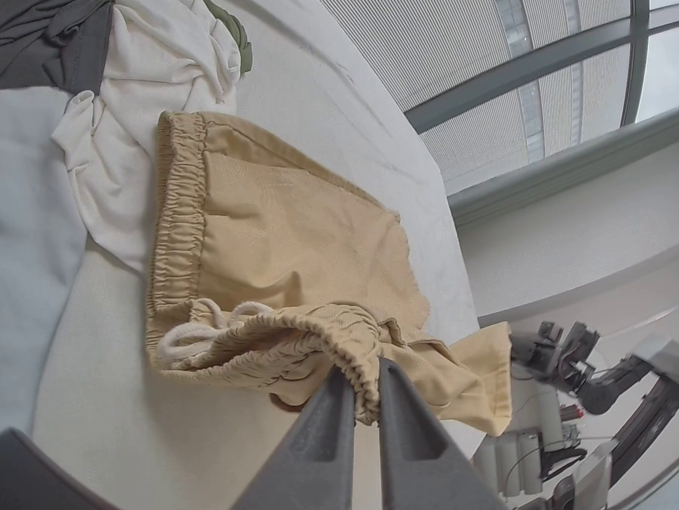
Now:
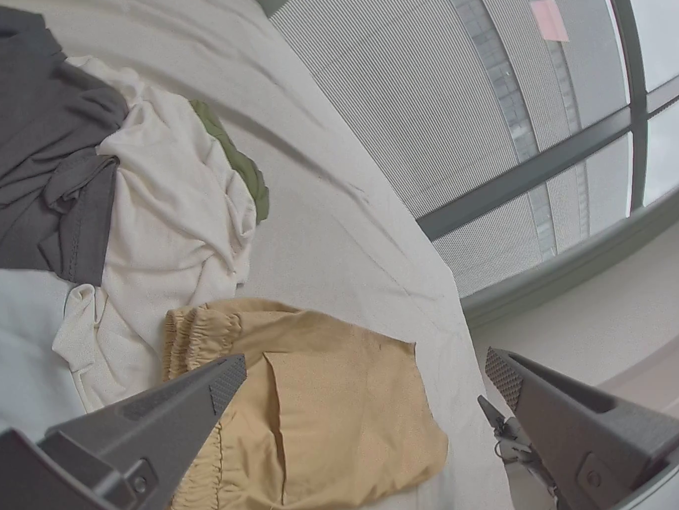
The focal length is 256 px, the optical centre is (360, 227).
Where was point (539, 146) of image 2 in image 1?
[534, 47]
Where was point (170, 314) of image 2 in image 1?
[163, 116]
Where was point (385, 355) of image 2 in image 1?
[371, 214]
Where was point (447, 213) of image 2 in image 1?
[433, 106]
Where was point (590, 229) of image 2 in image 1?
[580, 140]
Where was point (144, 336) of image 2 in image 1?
[139, 140]
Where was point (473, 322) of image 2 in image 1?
[456, 219]
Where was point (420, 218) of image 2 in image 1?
[406, 111]
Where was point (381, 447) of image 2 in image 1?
[371, 287]
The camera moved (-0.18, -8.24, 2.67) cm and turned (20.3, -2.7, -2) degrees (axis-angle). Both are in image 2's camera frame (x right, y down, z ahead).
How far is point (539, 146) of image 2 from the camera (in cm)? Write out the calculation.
Match in image 1: (534, 47)
Lens distortion: too large to triangulate
Depth: about 123.2 cm
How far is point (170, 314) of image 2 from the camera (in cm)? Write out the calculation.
Match in image 1: (163, 116)
Lens distortion: too large to triangulate
Depth: about 13.9 cm
